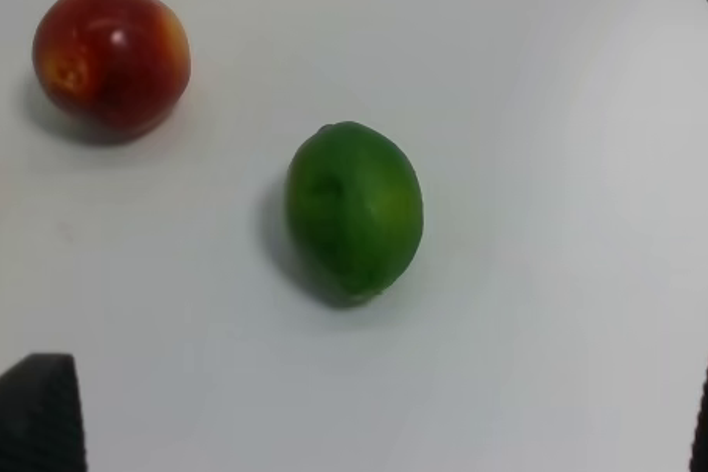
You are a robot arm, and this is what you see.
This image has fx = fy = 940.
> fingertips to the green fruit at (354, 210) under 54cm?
Yes.
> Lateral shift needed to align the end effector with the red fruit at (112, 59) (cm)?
My estimate is 12.3cm left.
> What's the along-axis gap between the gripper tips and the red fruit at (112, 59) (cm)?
About 37.1cm along the axis.
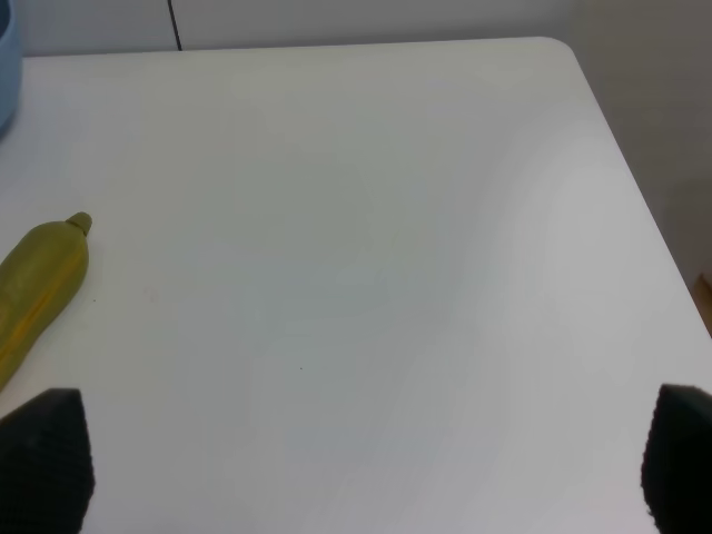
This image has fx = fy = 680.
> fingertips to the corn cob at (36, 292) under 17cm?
No.
